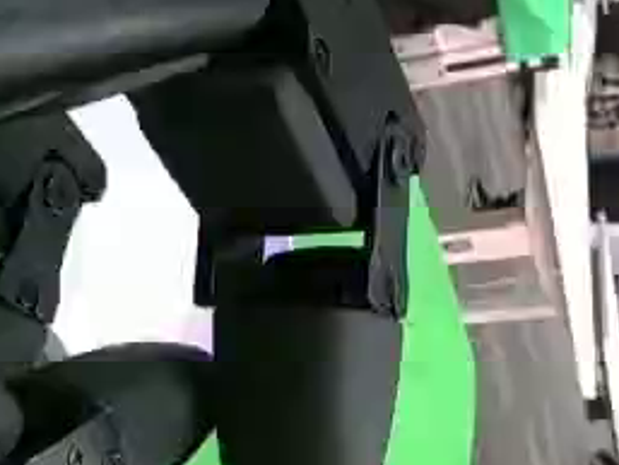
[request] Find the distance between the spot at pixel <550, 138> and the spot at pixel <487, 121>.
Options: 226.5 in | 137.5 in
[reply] 137.5 in
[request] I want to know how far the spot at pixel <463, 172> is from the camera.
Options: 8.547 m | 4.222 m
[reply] 4.222 m
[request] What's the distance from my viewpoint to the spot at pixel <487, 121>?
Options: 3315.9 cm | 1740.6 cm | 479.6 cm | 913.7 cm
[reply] 479.6 cm
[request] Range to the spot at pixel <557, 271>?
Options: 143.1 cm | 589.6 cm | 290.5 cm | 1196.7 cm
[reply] 143.1 cm
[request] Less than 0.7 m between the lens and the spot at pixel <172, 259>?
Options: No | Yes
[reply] Yes
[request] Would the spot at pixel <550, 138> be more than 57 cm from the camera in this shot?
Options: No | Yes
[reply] Yes
